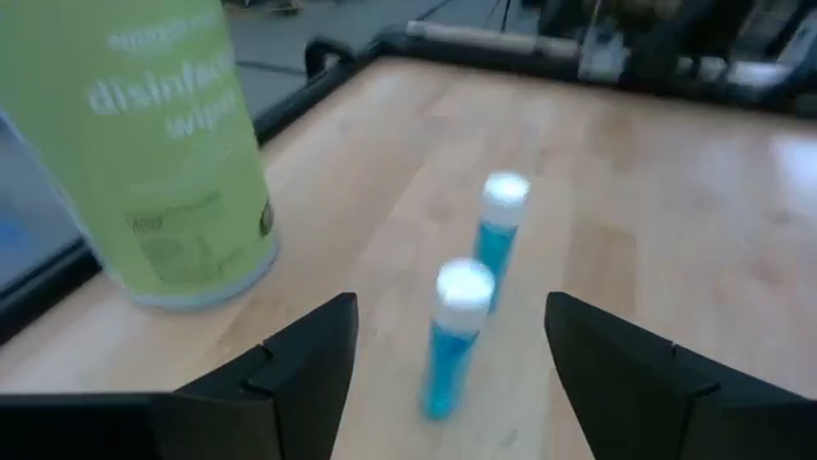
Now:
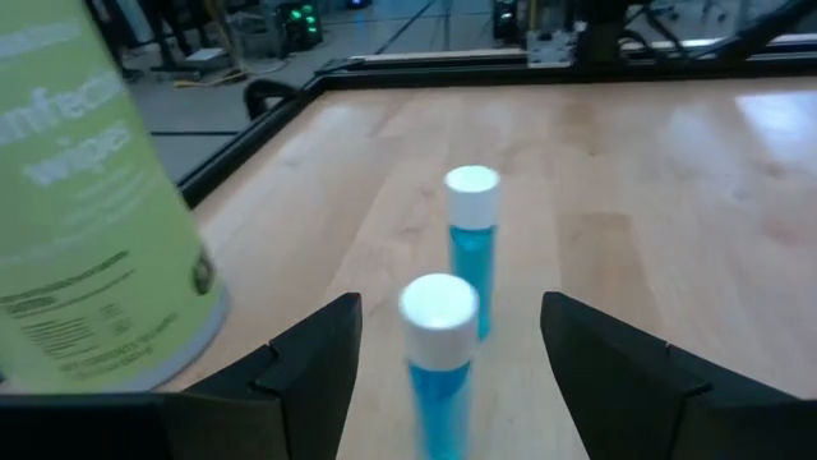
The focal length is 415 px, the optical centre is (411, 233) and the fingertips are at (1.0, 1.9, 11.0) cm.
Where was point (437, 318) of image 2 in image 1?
[461, 298]
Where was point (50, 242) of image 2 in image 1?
[169, 179]
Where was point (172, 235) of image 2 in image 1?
[250, 184]
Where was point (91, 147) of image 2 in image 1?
[211, 110]
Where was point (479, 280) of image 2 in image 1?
[497, 269]
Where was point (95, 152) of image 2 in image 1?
[212, 114]
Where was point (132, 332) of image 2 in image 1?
[211, 259]
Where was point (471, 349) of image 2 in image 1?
[480, 324]
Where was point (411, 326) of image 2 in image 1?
[440, 300]
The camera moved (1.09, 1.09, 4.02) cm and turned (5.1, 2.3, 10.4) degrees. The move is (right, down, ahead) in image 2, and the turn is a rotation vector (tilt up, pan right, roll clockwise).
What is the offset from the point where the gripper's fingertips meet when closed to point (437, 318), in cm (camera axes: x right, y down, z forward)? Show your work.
Same point in image 1: (461, 298)
Lens distortion: small
Without the rotation = (461, 298) rotated by (-5.1, -2.3, -10.4) degrees = (459, 327)
Parallax in x = 459 − 437 = 22 px
Pixels from centre = 459 − 411 = 48 px
Depth = (focal length × move right − pixels from centre × move ahead) / parallax = (415 × 1.09 − 48 × 4.02) / 22 = (452.35 − 192.96) / 22 = 259.39 / 22 = 11.8 cm
Right of the camera = (x − centre x) × depth / focal length = (437 − 411) × 11.8 / 415 = 0.7 cm
Down from the camera = (y − centre y) × depth / focal length = (318 − 233) × 11.8 / 415 = 2.4 cm
Offset = (right, down, depth) − fingertips = (0.7, 2.4, 11.8) − (1.0, 1.9, 11.0) = (-0.3, 0.5, 0.8) cm
If I closed now, would that point be between the fingertips? maybe
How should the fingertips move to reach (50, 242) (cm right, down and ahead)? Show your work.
Same point in image 1: (169, 179)
Lens distortion: small
Without the rotation = (169, 179) rotated by (-5.1, -2.3, -10.4) degrees = (144, 262)
Parallax in x = 144 − 50 = 94 px
Pixels from centre = 144 − 411 = -267 px
Depth = (focal length × move right − pixels from centre × move ahead) / parallax = (415 × 1.09 − (-267) × 4.02) / 94 = (452.35 − (-1073.34)) / 94 = 1525.69 / 94 = 16.2 cm
Right of the camera ≈ -14.3 cm
Down from the camera ≈ 0.3 cm
Offset = (right, down, depth) − fingertips = (-14.3, 0.3, 16.2) − (1.0, 1.9, 11.0) = (-15.3, -1.6, 5.2) cm
If I closed now, would that point be between the fingertips? no
